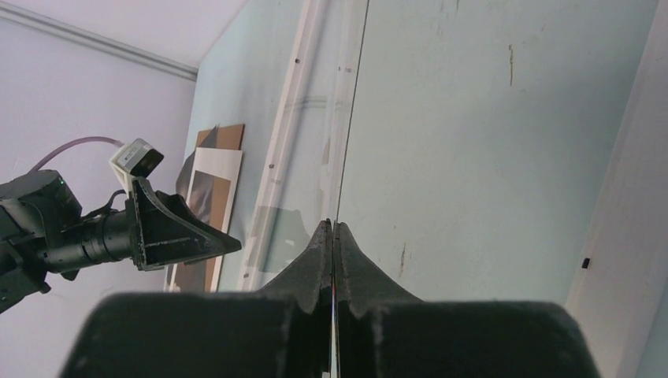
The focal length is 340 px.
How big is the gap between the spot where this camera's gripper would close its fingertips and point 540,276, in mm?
107

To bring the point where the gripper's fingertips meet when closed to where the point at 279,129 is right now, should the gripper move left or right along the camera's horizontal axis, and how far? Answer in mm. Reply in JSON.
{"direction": "left", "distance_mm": 63}

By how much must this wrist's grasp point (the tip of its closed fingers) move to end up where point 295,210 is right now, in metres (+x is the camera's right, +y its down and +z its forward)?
(-0.044, 0.006, 0.222)

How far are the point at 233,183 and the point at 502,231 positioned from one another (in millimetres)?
436

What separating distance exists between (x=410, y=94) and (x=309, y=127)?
0.14 metres

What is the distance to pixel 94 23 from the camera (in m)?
0.78

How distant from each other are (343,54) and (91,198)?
31.28 inches

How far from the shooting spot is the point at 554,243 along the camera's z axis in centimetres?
16.3

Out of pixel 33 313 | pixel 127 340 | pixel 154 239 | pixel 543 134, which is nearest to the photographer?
pixel 127 340

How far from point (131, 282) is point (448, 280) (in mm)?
910

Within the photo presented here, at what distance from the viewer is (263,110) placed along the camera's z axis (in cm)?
49.2

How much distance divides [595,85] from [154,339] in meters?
0.20

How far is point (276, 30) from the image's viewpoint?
0.51m

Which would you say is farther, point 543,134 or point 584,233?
point 543,134

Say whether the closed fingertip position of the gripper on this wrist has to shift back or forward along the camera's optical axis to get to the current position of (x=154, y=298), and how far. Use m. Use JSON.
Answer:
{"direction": "back", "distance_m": 0.116}

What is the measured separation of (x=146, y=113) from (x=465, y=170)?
36.76 inches

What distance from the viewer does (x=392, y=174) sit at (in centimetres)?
26.1

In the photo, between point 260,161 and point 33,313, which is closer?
point 260,161

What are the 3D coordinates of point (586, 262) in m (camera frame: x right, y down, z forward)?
(0.112, 0.033, 0.151)

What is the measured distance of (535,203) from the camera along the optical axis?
0.17 metres

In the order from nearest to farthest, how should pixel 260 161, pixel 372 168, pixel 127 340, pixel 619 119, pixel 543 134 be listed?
pixel 127 340 < pixel 619 119 < pixel 543 134 < pixel 372 168 < pixel 260 161

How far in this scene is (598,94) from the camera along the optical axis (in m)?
0.16

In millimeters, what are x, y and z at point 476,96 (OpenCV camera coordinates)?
(87, -58, 212)

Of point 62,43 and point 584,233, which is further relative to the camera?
point 62,43

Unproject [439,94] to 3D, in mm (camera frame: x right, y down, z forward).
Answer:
(71, -66, 236)

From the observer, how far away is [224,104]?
662mm

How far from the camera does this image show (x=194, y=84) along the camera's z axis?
0.98 metres
